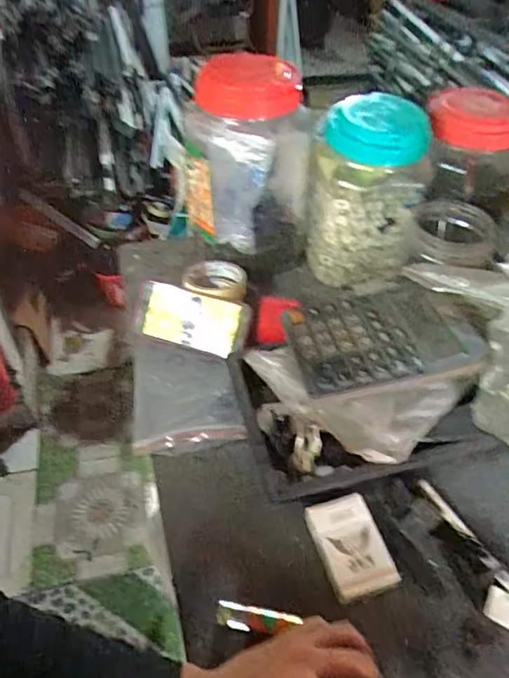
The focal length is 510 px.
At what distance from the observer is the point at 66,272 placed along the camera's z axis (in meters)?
2.089

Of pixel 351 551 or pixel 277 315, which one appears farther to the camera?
pixel 277 315

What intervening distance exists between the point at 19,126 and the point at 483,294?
1.479 m

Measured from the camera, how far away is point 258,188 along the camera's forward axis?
0.710 meters

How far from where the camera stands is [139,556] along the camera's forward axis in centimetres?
154.6

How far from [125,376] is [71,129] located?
89.7 centimetres

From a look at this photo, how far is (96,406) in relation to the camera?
6.194ft

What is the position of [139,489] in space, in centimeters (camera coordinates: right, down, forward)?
(-37.2, 49.0, 165.7)

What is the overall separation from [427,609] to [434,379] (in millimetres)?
227

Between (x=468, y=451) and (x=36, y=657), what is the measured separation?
0.454 meters

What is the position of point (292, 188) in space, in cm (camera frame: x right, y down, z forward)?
(5.4, -21.8, 73.9)

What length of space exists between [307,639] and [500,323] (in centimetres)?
36.5

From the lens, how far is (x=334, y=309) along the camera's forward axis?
63.4cm

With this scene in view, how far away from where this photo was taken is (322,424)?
0.560 meters

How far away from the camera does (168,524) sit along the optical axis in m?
0.557

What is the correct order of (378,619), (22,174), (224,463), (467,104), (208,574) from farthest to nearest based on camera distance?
(22,174) → (467,104) → (224,463) → (208,574) → (378,619)

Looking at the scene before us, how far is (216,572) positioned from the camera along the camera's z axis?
52.2 centimetres

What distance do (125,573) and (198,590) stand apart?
3.743 ft

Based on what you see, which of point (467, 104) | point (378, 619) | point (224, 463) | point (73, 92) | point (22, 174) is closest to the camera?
point (378, 619)

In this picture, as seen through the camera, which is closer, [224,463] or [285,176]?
[224,463]

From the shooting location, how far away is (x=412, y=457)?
0.549 meters

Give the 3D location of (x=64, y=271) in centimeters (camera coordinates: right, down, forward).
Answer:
(-77.6, -27.7, 209.1)

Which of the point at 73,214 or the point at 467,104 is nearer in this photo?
the point at 467,104
